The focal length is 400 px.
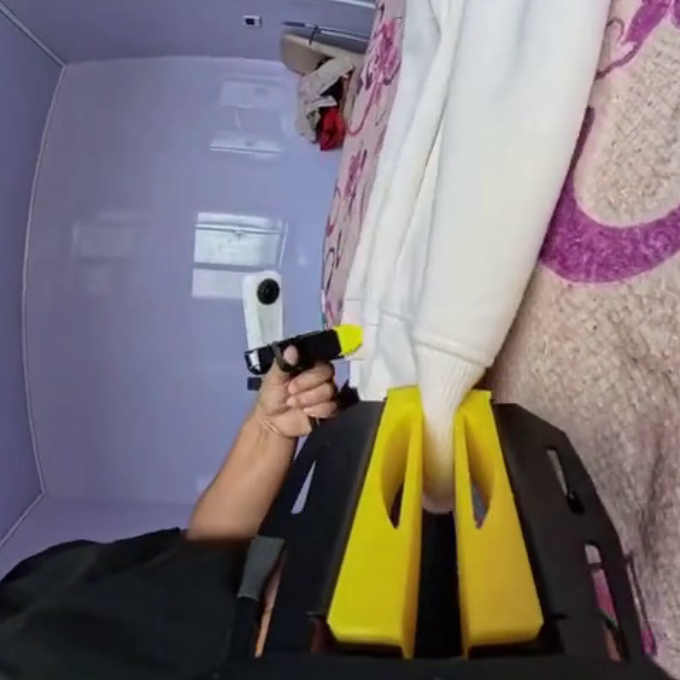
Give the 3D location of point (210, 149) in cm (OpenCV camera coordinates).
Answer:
(-96.8, -134.9, 274.9)

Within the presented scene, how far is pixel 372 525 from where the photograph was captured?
7.5 cm

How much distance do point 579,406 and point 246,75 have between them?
329.5cm

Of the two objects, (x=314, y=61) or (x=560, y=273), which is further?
(x=314, y=61)

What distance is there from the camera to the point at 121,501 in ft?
9.947

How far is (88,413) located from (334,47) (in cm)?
305.8

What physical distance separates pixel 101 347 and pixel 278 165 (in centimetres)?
182.5

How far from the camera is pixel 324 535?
0.074 m

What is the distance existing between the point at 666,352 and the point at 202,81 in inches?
133.92

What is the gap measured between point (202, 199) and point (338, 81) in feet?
3.972

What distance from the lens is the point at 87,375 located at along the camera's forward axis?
114.03 inches

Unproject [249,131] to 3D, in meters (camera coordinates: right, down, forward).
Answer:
(-0.700, -1.473, 2.733)

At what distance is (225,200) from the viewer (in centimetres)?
280.9

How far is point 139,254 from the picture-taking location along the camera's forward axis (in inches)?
111.31

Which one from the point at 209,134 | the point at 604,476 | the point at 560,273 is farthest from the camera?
the point at 209,134

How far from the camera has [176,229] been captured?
281.9 centimetres

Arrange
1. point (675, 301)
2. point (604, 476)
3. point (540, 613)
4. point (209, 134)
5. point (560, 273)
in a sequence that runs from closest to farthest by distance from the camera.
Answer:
point (540, 613) < point (675, 301) < point (604, 476) < point (560, 273) < point (209, 134)

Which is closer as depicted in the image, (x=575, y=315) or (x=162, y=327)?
(x=575, y=315)

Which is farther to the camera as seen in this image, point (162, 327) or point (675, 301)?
point (162, 327)

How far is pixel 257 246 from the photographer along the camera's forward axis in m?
2.866

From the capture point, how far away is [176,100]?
2.678 metres

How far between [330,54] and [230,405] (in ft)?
8.006

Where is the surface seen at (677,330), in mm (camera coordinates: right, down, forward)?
(88, -6, 82)
